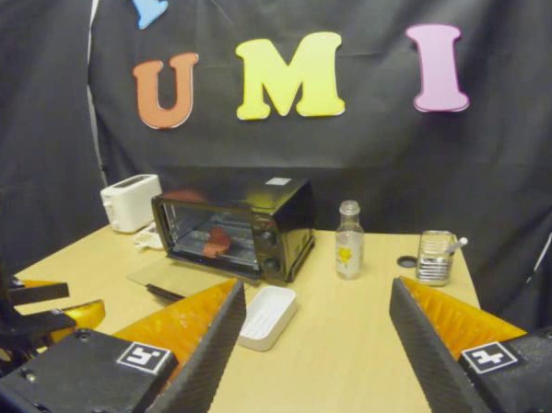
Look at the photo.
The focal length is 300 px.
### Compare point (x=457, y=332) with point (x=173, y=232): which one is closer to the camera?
point (x=457, y=332)

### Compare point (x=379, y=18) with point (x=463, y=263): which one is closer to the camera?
point (x=463, y=263)

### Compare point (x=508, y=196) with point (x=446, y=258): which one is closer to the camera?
point (x=446, y=258)

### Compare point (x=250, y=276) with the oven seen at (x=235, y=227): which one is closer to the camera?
point (x=250, y=276)

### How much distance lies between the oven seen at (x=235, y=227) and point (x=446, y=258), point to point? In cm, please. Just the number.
52.6

